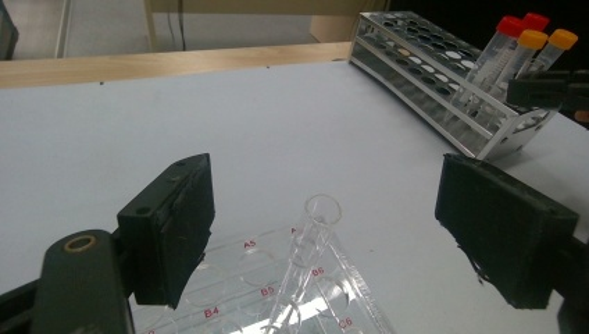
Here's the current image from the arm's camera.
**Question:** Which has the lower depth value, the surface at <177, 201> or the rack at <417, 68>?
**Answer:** the surface at <177, 201>

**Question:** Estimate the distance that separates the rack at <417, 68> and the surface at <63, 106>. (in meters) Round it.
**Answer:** 0.40 meters

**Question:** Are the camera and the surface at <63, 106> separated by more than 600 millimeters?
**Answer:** no

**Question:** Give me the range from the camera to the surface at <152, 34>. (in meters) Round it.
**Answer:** 1.42 meters

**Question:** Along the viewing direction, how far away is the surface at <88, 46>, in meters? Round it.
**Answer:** 1.70 meters

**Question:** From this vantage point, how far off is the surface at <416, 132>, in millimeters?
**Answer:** 358 millimeters

